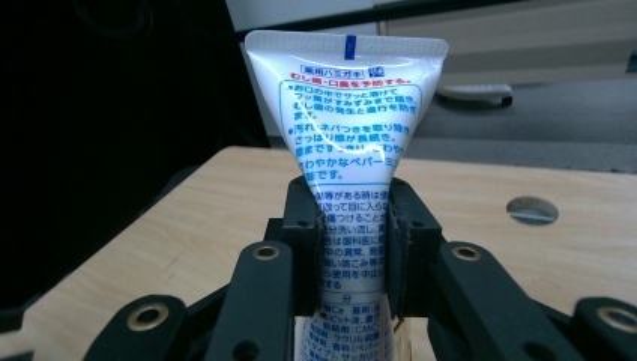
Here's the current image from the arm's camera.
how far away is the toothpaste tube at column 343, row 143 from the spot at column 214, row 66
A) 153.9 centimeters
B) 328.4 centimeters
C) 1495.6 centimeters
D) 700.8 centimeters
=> A) 153.9 centimeters
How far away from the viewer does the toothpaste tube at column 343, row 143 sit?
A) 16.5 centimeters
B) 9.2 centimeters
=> B) 9.2 centimeters
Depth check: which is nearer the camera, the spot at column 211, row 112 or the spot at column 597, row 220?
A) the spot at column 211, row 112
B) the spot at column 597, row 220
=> B) the spot at column 597, row 220
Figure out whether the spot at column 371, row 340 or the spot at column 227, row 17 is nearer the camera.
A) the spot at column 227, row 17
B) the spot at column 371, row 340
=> B) the spot at column 371, row 340
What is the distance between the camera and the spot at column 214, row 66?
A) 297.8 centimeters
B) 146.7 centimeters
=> B) 146.7 centimeters
